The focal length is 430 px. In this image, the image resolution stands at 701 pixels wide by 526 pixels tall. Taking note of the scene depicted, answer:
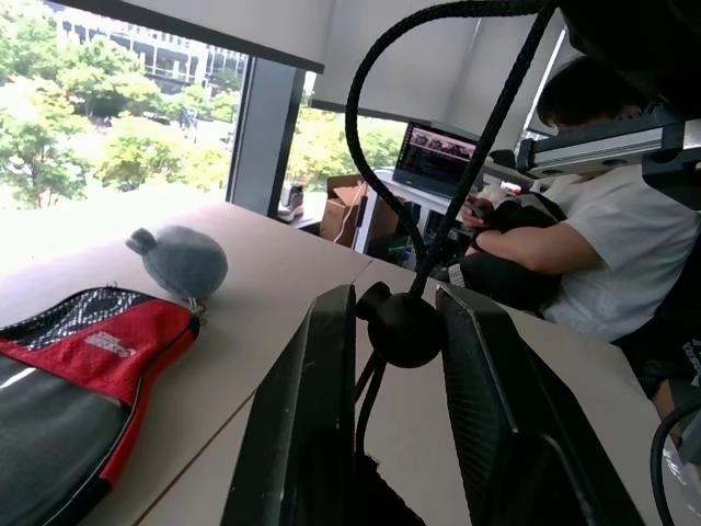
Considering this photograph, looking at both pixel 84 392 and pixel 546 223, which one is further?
pixel 546 223

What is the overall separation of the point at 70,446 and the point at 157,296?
0.605ft

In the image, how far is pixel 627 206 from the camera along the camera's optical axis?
81.3cm

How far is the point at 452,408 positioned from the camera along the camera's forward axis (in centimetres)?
8.3

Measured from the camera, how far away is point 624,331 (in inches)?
34.64

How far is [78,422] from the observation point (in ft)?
0.866

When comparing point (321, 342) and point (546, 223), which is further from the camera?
point (546, 223)

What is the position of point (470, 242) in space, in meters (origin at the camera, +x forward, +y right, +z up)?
(1.101, 0.305, 0.058)

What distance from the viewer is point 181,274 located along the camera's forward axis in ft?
1.330

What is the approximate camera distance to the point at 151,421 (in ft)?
0.970

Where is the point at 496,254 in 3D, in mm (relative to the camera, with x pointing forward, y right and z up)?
(934, 315, 23)

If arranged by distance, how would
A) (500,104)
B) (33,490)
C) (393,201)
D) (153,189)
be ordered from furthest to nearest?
(153,189) → (33,490) → (393,201) → (500,104)

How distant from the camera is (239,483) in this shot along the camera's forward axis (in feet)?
0.189

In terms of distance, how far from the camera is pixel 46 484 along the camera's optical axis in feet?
0.747

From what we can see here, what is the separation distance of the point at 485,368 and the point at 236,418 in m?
0.287

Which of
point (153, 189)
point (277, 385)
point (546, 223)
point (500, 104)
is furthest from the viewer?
point (546, 223)

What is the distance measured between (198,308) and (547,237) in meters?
0.704

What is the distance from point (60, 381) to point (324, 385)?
298mm

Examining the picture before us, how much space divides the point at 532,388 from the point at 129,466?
27.7 cm

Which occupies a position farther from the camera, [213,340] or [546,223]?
[546,223]

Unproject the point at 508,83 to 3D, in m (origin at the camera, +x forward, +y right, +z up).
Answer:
(0.091, 0.034, 0.039)

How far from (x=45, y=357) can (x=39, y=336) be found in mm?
29

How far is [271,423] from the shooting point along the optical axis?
62mm
